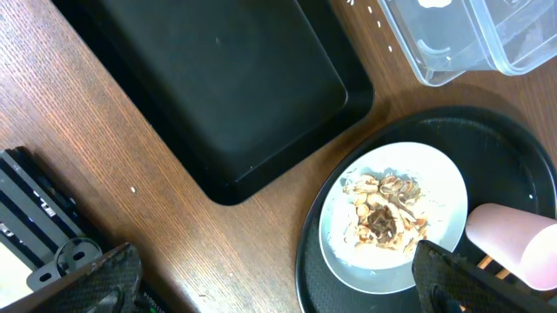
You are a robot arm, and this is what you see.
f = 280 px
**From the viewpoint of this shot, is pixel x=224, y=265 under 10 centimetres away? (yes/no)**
No.

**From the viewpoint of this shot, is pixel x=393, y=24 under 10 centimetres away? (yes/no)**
No.

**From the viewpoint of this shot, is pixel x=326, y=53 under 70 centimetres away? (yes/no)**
Yes.

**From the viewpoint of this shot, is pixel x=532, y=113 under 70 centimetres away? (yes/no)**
Yes.

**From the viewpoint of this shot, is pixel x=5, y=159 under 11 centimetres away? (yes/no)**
No.

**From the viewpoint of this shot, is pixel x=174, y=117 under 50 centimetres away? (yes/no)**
Yes.

